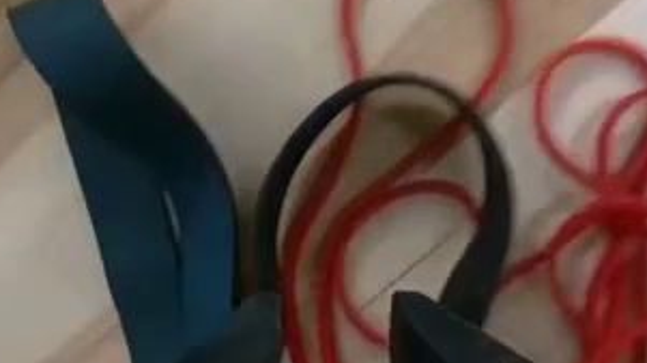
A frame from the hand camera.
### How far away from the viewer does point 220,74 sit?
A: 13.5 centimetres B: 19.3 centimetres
A

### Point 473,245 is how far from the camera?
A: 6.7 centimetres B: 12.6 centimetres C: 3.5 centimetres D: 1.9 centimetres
B

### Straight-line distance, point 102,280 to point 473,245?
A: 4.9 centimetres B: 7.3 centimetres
B

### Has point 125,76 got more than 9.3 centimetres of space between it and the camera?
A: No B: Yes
B

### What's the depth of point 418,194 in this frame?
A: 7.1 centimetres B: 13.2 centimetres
B

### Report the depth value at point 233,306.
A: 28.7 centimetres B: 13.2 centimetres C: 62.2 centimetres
B

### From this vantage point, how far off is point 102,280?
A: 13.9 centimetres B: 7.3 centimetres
A

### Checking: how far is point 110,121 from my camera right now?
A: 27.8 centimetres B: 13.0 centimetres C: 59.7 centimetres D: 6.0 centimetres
B

